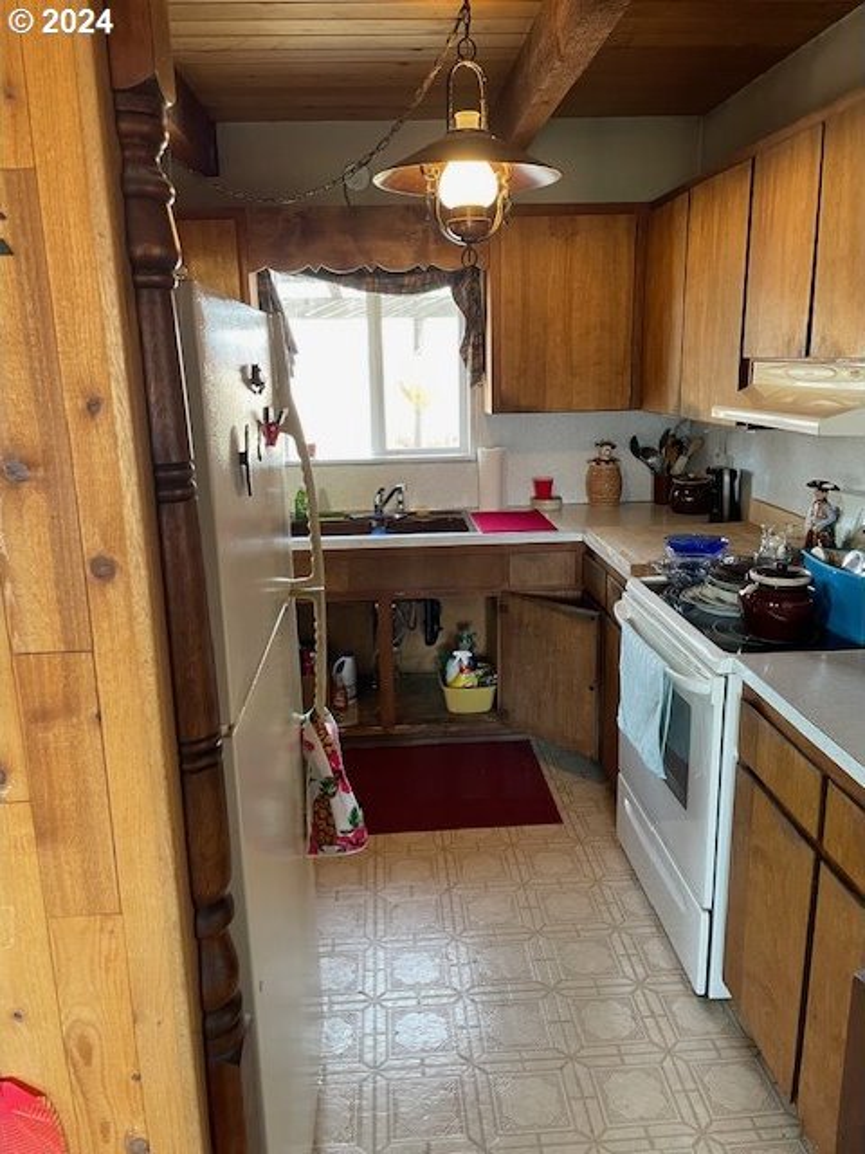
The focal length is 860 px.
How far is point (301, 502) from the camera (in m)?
3.779
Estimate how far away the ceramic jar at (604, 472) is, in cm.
390.0
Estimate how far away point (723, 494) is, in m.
3.436
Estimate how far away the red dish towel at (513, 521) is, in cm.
364.3
